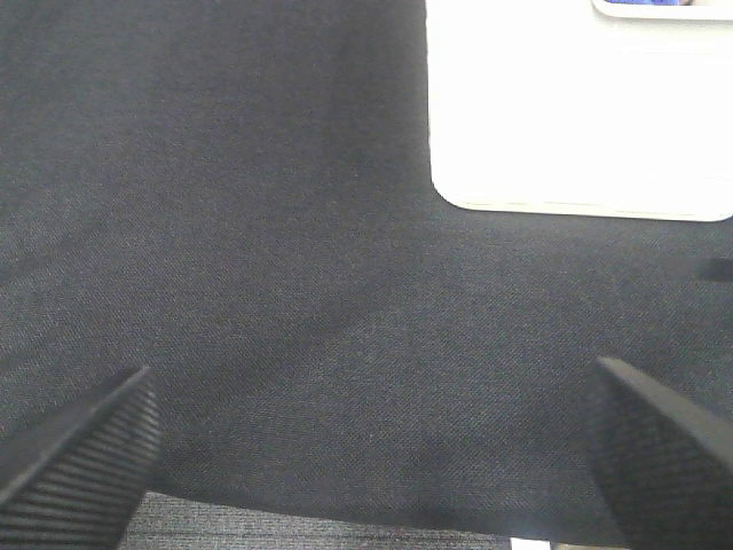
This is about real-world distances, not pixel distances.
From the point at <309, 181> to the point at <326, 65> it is 126mm.
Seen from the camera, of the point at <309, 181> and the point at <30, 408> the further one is the point at <309, 181>.
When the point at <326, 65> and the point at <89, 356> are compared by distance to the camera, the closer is the point at <89, 356>.
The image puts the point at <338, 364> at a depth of 333mm.
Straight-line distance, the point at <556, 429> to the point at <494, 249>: 118mm.
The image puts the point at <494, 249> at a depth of 375mm.
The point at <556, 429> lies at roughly 311mm from the camera.
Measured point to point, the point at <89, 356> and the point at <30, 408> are 40mm apart.
